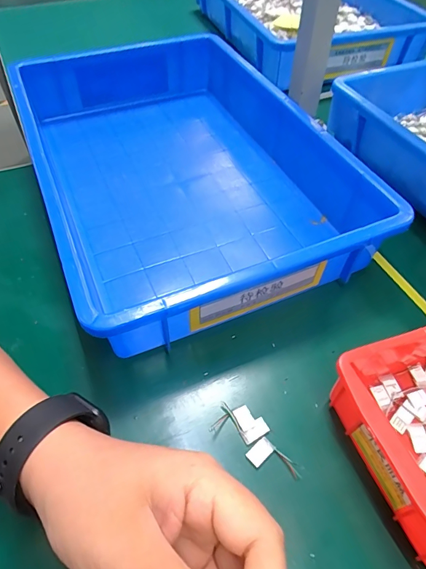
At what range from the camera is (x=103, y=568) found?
0.492 ft

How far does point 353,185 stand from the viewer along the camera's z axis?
14.17 inches

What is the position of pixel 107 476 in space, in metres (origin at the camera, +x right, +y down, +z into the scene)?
(-0.049, 0.088, 0.174)

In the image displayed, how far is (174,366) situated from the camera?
331mm

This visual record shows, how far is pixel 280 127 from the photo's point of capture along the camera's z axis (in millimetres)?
455

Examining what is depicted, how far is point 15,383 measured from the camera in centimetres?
23.4

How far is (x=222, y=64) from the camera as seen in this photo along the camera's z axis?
52.7 centimetres

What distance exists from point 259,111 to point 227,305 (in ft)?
0.970

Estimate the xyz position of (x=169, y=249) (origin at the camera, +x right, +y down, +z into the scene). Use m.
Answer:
(-0.045, -0.036, 0.392)

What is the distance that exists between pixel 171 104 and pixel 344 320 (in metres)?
0.403

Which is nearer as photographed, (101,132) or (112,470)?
(112,470)

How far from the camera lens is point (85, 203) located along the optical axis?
0.424 metres

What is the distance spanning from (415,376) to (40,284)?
0.338 m

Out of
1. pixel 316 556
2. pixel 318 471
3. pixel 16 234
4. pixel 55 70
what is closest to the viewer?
pixel 316 556

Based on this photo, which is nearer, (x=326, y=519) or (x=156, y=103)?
(x=326, y=519)

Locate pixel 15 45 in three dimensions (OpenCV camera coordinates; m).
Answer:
(-0.405, -0.488, 0.782)

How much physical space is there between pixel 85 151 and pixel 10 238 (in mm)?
147

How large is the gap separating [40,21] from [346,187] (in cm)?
71.5

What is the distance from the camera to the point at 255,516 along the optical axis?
0.541 ft

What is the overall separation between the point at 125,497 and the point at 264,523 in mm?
61

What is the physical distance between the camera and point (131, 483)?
6.74 inches

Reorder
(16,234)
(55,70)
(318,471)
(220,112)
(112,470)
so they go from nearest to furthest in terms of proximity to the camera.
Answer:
(112,470), (318,471), (16,234), (55,70), (220,112)

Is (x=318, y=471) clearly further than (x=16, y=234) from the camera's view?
No
